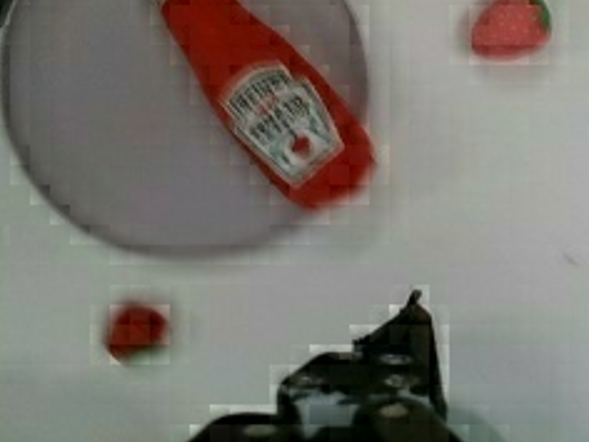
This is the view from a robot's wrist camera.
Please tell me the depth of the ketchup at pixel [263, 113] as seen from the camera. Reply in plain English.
Measured from the camera, the ketchup at pixel [263, 113] is 486 mm away.
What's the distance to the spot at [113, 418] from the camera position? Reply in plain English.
The z-distance from the camera to the spot at [113, 418] is 561 mm.
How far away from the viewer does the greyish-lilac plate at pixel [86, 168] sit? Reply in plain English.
From the viewpoint of this photo, the greyish-lilac plate at pixel [86, 168] is 546 mm away.
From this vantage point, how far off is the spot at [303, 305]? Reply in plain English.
Along the camera's viewing axis, the spot at [303, 305] is 547 mm out.
